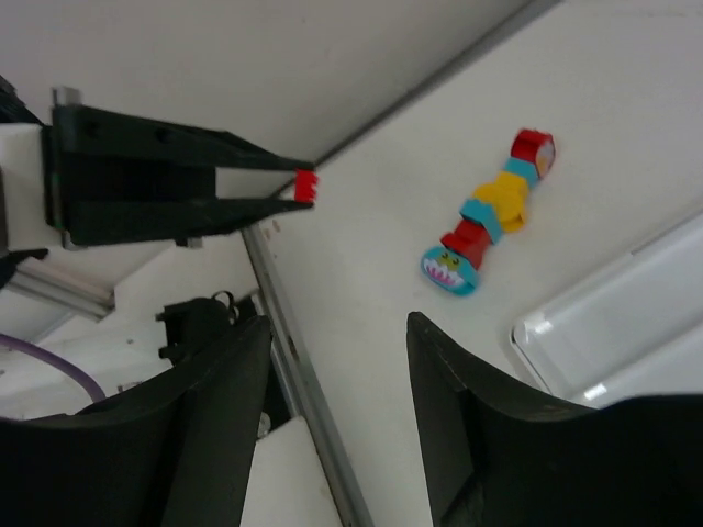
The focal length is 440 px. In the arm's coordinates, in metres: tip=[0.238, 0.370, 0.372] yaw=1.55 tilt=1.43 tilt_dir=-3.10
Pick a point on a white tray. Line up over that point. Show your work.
White tray: pixel (618, 337)
Where the gripper would land: (490, 453)
Offset right in the image ≈ 0.137 m
Offset up in the image ≈ 0.093 m
Image right, in the arm's axes = (cos(yaw), sin(yaw)) = (cos(1.55), sin(1.55)) = (0.021, 1.000)
Image up, in the arm's axes = (-sin(yaw), cos(yaw)) = (-1.000, 0.021)
Move = offset right · image right + offset up · image up = 0.137 · (0.021, 1.000) + 0.093 · (-1.000, 0.021) = (-0.090, 0.139) m
Goal = tip + move = (0.238, 0.370) + (-0.090, 0.139) = (0.148, 0.509) m
Length of the move = √((-0.090)² + 0.139²) = 0.166 m
Lined up to begin with (within 0.02 m)? 0.166 ≥ 0.02, so no
